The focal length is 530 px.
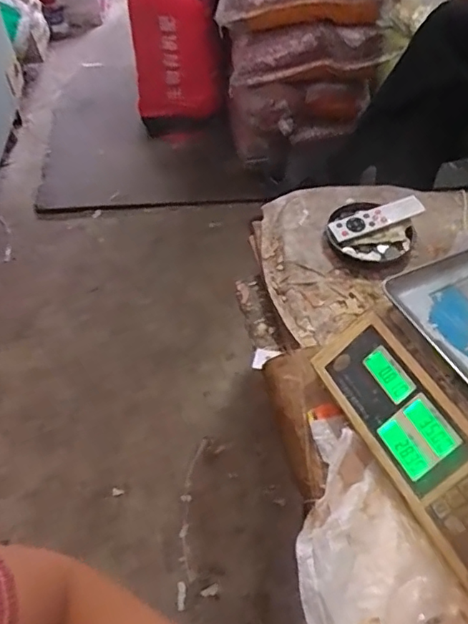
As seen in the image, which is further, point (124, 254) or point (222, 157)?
point (222, 157)

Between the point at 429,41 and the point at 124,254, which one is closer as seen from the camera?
the point at 429,41

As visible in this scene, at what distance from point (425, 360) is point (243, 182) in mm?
1256

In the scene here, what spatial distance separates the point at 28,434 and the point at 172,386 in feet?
1.007

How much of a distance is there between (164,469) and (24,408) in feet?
1.098

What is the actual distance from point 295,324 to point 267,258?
14.0cm

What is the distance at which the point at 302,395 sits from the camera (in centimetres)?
65.4

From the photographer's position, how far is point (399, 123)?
114.0 cm

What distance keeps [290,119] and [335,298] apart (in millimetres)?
870

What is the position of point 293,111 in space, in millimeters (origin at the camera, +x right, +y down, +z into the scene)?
(170, -574, 1507)

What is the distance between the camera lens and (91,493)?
104.6 cm

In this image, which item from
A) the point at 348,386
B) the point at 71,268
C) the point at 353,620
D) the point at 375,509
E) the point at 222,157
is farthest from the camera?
the point at 222,157

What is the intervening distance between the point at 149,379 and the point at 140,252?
0.417 m

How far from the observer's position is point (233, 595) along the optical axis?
919mm

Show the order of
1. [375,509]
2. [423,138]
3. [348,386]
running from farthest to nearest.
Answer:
[423,138] > [348,386] > [375,509]

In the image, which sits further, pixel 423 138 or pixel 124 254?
pixel 124 254

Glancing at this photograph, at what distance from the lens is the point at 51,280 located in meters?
1.401

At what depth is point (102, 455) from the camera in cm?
110.9

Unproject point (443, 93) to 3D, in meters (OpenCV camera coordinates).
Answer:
(0.432, -0.452, 1.062)

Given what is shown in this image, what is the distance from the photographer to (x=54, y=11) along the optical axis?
234.9 centimetres

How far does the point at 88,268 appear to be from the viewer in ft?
4.707

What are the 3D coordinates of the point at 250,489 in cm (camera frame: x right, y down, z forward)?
(3.3, 34.8, 104.6)

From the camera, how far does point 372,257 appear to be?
77.9cm
